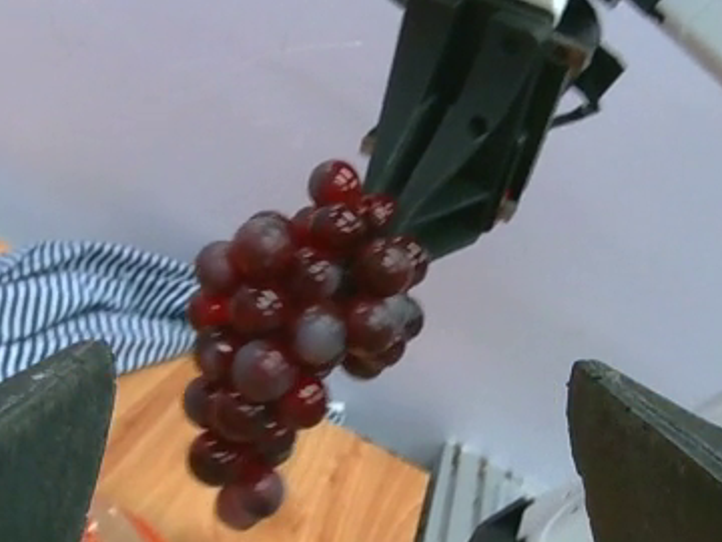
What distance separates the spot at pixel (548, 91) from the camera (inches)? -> Maybe 12.7 inches.
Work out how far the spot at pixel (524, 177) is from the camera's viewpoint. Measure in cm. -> Approximately 34.5 centimeters.
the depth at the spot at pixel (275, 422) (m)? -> Its depth is about 0.262 meters.
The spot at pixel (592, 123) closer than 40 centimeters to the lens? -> No.
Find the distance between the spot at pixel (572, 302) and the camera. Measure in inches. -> 29.5 inches.
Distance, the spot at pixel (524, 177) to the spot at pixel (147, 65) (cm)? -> They're about 52.9 centimeters apart.
